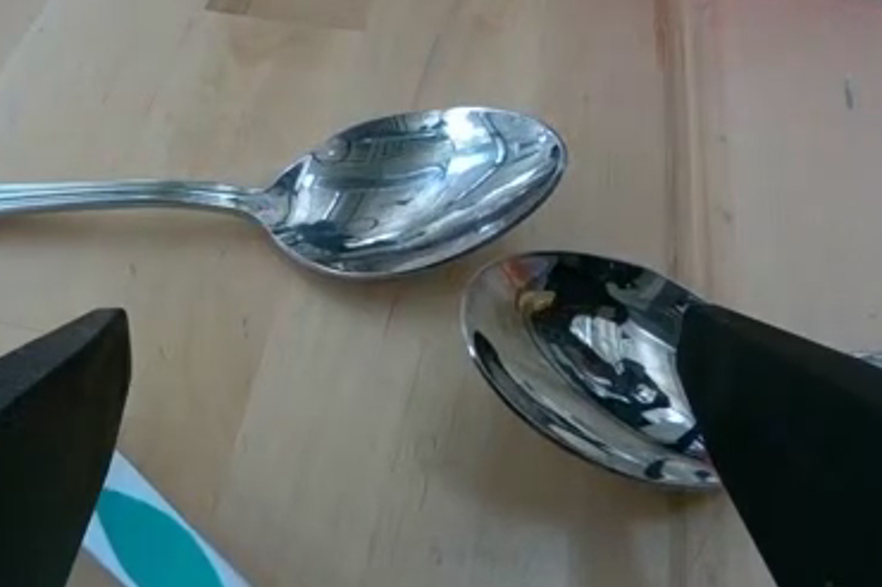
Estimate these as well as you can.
If the hand keeps moving straight where it points, how far until the fingertips are level with the polished steel spoon at pixel (570, 313)?
Answer:
0.9 inches
If the hand keeps moving straight where it points, how far until the fingertips are level with the shiny metal spoon at pixel (415, 184)?
Answer:
1.9 inches
to point at the shiny metal spoon at pixel (415, 184) how must the gripper move in left right and up down
Answer:
0.2 inches right, 0.3 inches up
I need to center on the polished steel spoon at pixel (570, 313). Shift left or right?
Answer:
right
